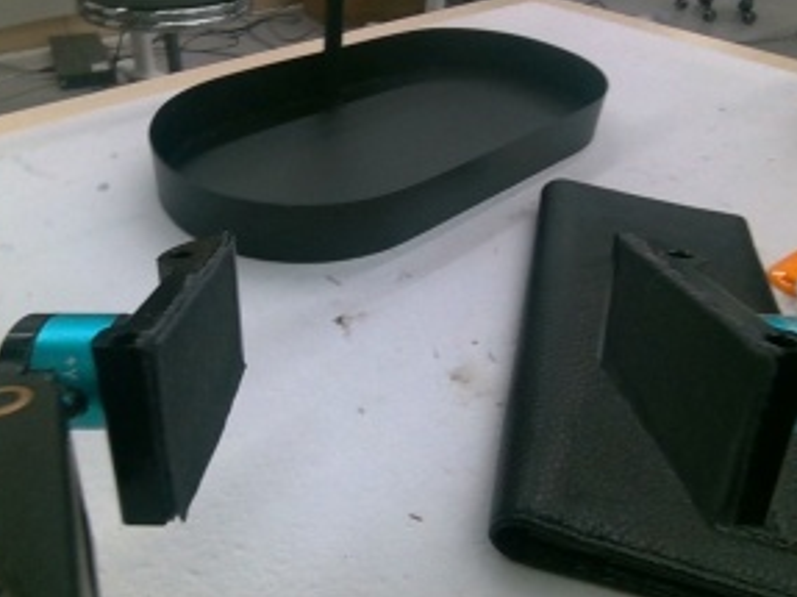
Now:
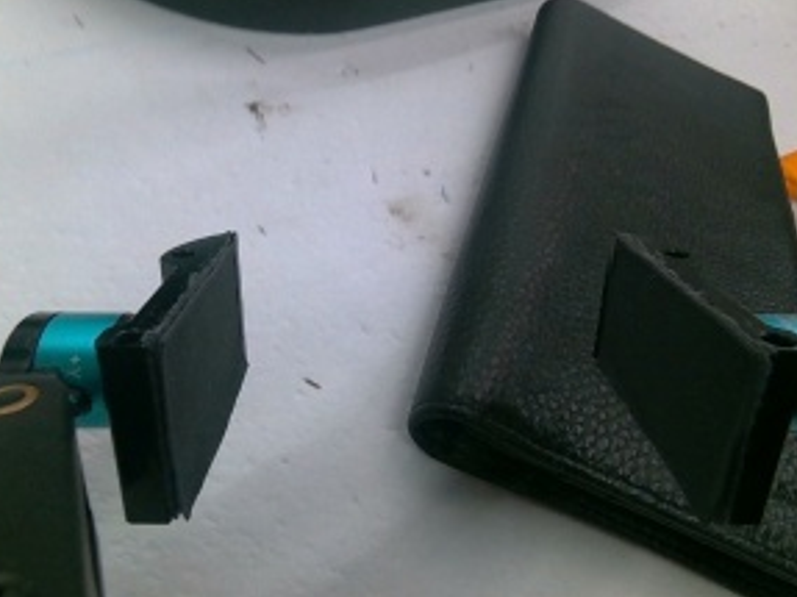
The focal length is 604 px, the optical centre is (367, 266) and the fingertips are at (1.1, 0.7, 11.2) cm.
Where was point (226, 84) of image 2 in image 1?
[317, 307]
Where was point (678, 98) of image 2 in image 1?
[668, 239]
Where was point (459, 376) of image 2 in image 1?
[519, 490]
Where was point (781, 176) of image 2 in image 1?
[768, 286]
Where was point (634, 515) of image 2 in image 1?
[673, 582]
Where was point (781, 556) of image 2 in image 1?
out of view
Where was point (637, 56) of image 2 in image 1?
[624, 211]
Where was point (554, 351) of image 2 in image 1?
[588, 461]
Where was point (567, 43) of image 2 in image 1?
[567, 216]
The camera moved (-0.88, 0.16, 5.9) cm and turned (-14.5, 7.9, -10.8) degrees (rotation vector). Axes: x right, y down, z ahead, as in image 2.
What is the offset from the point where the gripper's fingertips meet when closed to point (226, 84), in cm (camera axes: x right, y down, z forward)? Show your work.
Same point in image 1: (317, 307)
Lens distortion: small
With the camera's turn undone = (317, 307) rotated by (14.5, -7.9, 10.8) degrees = (238, 134)
Parallax in y = 134 − 84 = 50 px
Pixels from centre = 134 − 266 = -132 px
Depth = (focal length × move down − pixels from centre × move ahead) ÷ parallax = (604 × 0.16 − (-132) × 5.9) ÷ 50 = (96.64 − (-778.8)) ÷ 50 = 875.44 ÷ 50 = 17.5 cm
Right of the camera = (x − centre x) × depth ÷ focal length = (226 − 367) × 17.5 ÷ 604 = -4.1 cm
Down from the camera = (y − centre y) × depth ÷ focal length = (84 − 266) × 17.5 ÷ 604 = -5.3 cm
Offset = (right, down, depth) − fingertips = (-4.1, -5.3, 17.5) − (1.1, 0.7, 11.2) = (-5.2, -6.0, 6.3) cm
Is that point where the fingertips would close? no
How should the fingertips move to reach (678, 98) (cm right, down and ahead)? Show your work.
Same point in image 1: (668, 239)
Lens distortion: small
With the camera's turn undone = (668, 239) rotated by (14.5, -7.9, 10.8) degrees = (592, 137)
Parallax in x = 592 − 678 = -86 px
Pixels from centre = 592 − 367 = 225 px
Depth = (focal length × move right − pixels from centre × move ahead) ÷ parallax = (604 × (-0.88) − 225 × 5.9) ÷ (-86) = (-531.52 − 1327.5) ÷ (-86) = -1859.02 ÷ (-86) = 21.6 cm
Right of the camera ≈ 11.3 cm
Down from the camera ≈ -6.1 cm
Offset = (right, down, depth) − fingertips = (11.3, -6.1, 21.6) − (1.1, 0.7, 11.2) = (10.2, -6.8, 10.4) cm
Is that point where the fingertips would close? no
